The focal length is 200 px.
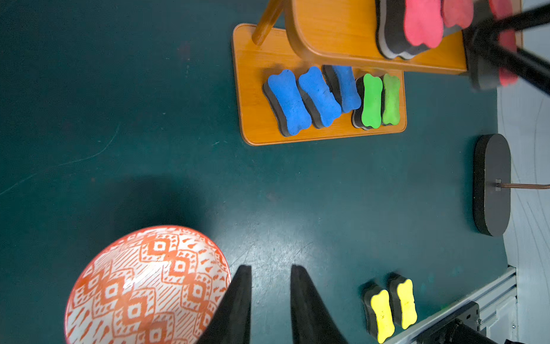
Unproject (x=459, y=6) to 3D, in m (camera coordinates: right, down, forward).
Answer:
(0.127, -0.106, 0.134)

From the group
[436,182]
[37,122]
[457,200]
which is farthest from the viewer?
[457,200]

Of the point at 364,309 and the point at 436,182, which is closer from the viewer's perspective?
the point at 364,309

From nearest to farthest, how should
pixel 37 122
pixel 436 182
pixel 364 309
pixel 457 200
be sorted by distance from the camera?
pixel 37 122
pixel 364 309
pixel 436 182
pixel 457 200

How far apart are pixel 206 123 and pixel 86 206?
133mm

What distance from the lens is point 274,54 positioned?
24.6cm

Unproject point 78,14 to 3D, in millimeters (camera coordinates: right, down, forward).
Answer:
(-180, -135, 173)

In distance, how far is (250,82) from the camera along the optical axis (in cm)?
23.5

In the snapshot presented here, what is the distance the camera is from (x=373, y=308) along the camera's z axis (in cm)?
30.6

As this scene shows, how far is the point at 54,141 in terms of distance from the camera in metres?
0.171

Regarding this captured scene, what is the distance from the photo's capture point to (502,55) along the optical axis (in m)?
0.142

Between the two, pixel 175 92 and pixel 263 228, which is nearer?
pixel 175 92

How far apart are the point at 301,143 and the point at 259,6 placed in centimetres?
17.0

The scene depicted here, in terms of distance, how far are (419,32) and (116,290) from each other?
0.296 metres

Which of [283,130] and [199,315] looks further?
[283,130]

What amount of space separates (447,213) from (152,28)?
568 millimetres

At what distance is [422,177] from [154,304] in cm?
44.8

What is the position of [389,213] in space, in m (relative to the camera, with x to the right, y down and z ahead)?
(0.195, 0.065, 0.344)

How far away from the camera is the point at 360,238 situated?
318 millimetres

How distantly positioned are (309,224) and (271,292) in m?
0.095

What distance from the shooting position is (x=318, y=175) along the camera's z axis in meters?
0.284

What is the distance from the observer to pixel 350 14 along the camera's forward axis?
12.2 centimetres

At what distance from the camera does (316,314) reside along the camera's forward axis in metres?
0.067
